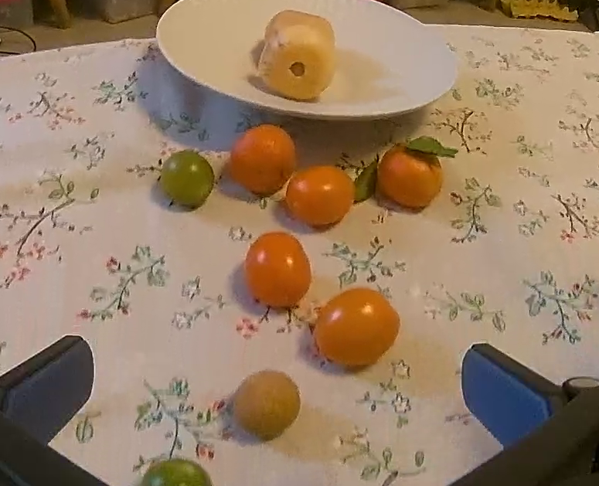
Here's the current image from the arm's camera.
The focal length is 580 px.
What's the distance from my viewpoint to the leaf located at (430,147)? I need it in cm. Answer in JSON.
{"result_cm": 31.9}
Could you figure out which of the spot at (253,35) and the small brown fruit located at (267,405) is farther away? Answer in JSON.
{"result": "spot at (253,35)"}
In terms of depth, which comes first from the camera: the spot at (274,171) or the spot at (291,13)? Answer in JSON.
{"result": "spot at (274,171)"}
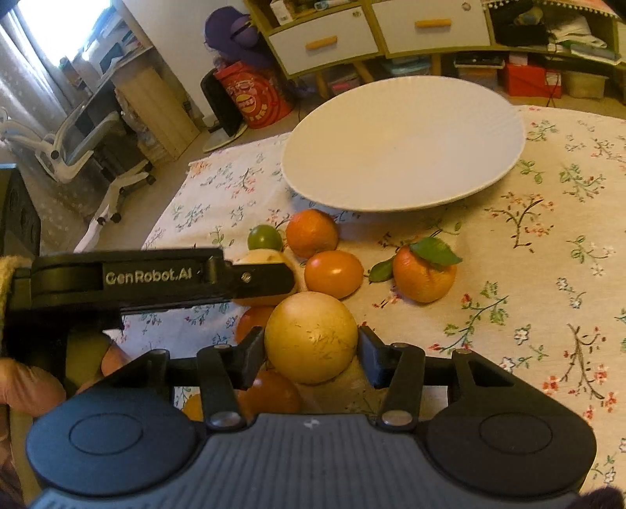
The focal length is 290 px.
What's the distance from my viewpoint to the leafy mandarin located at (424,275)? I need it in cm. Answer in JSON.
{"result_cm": 15.1}
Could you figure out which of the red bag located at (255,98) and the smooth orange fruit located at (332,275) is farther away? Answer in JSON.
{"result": "red bag"}
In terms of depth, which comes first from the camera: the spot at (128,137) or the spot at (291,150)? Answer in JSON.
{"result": "spot at (291,150)"}
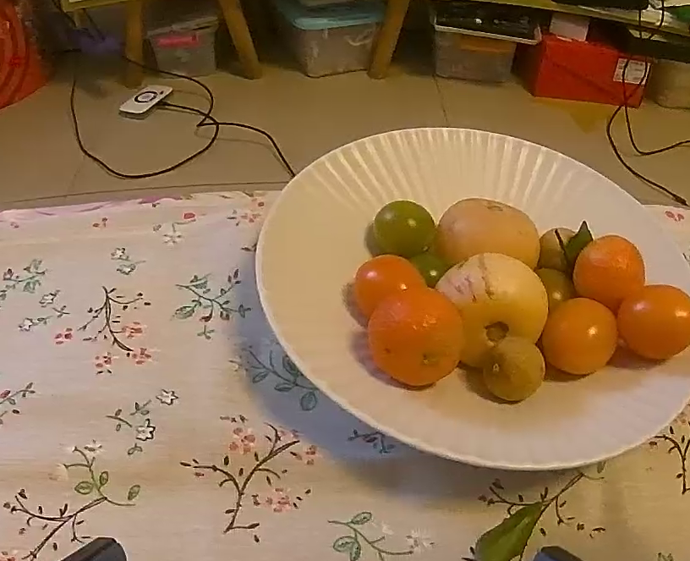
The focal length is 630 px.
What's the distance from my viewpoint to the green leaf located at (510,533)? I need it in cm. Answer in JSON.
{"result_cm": 23.1}
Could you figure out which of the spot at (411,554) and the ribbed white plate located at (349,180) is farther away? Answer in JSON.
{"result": "ribbed white plate located at (349,180)"}
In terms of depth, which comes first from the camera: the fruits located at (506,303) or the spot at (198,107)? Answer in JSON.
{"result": "fruits located at (506,303)"}
